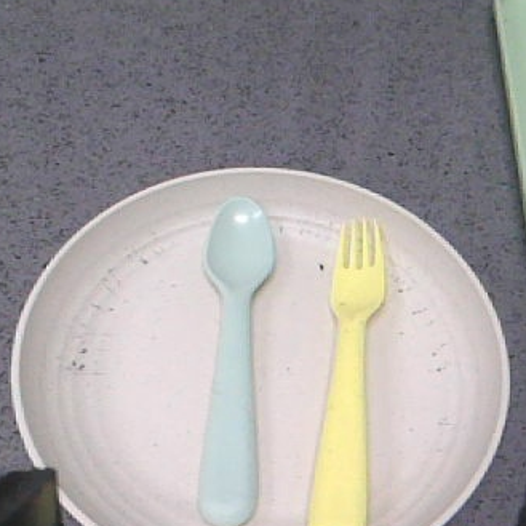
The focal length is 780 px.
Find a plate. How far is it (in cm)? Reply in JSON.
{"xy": [117, 333], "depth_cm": 34.5}
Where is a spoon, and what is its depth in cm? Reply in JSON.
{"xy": [242, 245], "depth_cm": 36.5}
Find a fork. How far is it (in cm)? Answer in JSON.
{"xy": [338, 517], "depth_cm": 29.0}
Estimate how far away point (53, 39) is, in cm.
45.5
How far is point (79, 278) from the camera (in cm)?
34.3
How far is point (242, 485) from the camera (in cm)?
30.3
